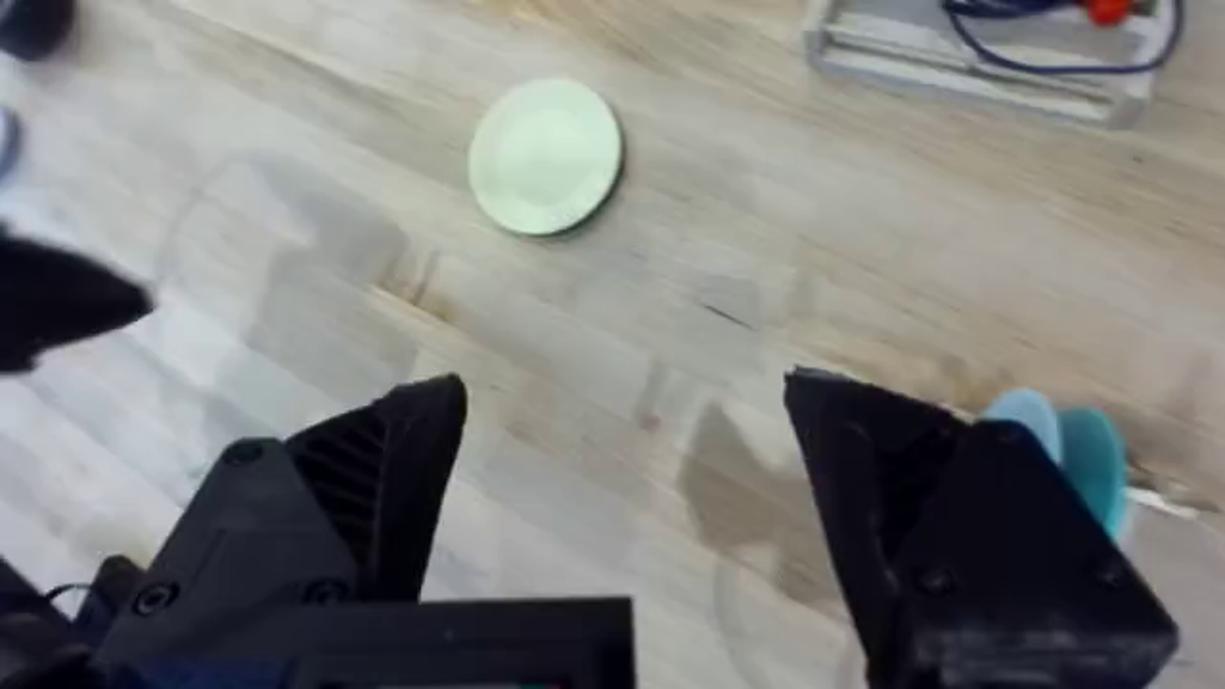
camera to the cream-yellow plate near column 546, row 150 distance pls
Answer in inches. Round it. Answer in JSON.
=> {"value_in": 20}
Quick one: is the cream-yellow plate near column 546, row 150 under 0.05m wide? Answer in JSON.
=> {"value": false}
